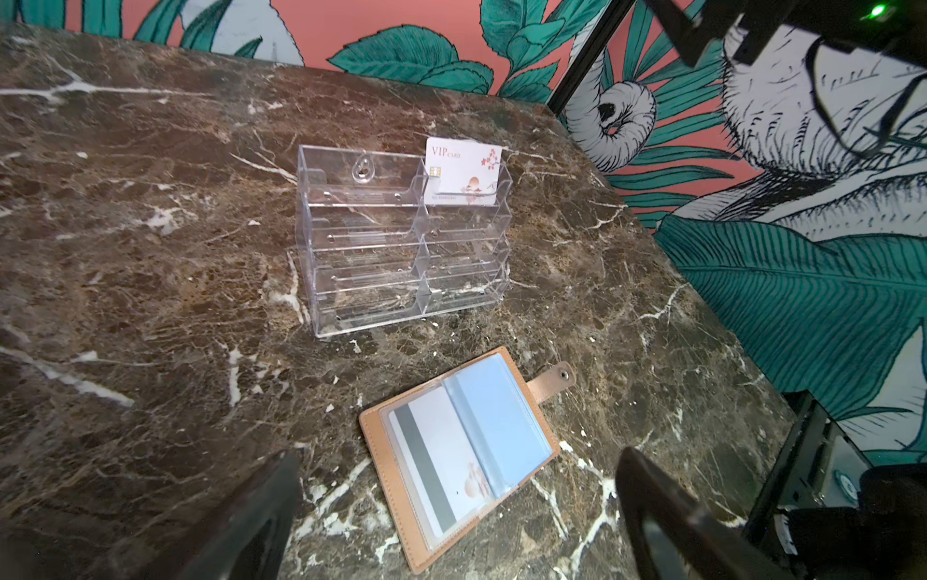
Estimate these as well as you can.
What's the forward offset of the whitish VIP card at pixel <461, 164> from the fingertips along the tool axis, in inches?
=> 10.5 in
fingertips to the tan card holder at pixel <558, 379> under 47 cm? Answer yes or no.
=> yes
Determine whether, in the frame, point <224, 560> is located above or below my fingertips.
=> below
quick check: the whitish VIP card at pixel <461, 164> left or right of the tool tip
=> right
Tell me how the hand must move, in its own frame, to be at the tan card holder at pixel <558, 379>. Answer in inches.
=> right by 4.1 in, then down by 5.3 in, then forward by 7.1 in
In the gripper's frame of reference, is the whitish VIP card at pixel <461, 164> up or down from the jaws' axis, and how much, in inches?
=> up by 1.6 in
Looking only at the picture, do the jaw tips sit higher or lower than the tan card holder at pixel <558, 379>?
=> lower
